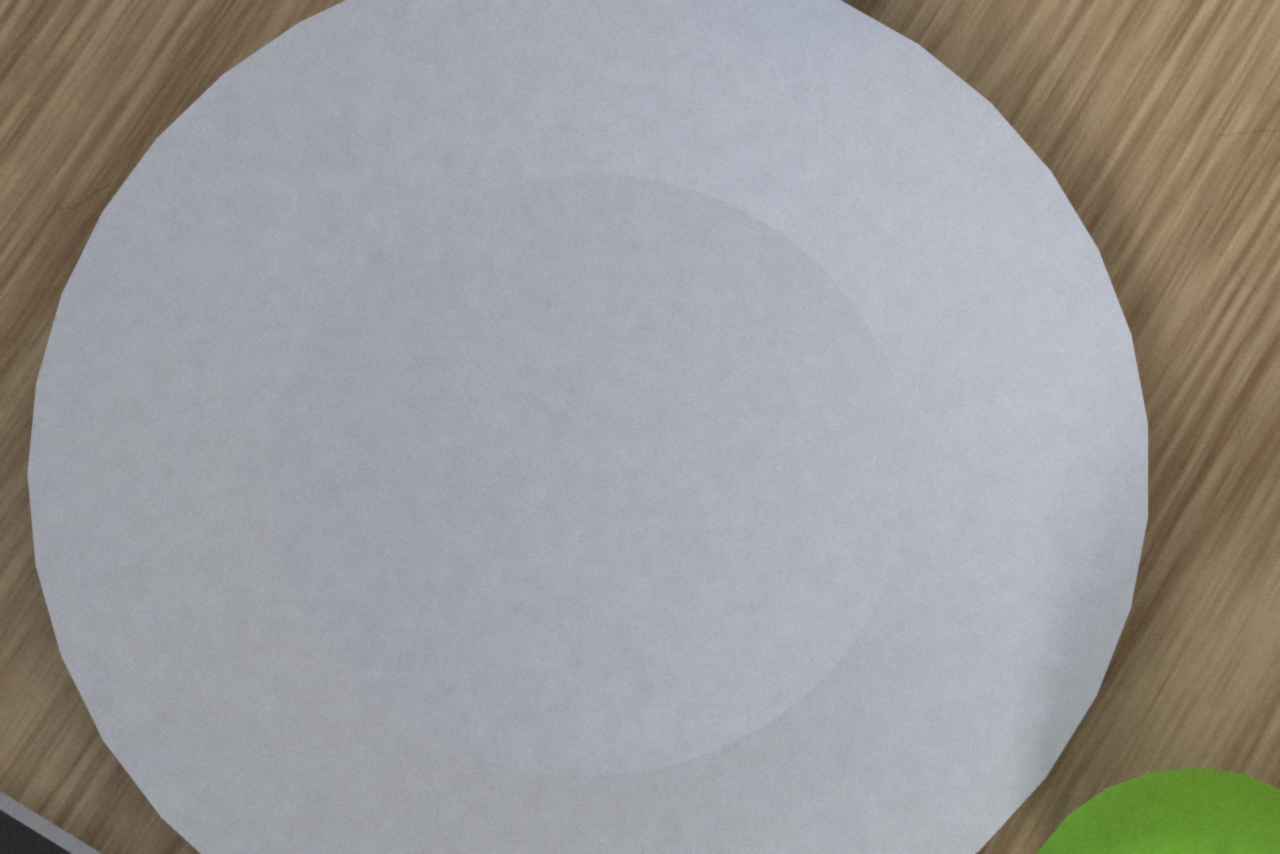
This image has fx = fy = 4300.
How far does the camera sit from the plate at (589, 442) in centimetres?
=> It's 100.9 cm away.
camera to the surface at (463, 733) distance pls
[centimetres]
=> Close to 98.5 cm.
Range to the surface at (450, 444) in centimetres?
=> The depth is 100.9 cm.
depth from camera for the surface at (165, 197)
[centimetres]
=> Its depth is about 102.0 cm.
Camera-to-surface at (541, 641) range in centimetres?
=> The depth is 99.2 cm.
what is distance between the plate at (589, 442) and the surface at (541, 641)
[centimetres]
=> Approximately 5.0 cm.
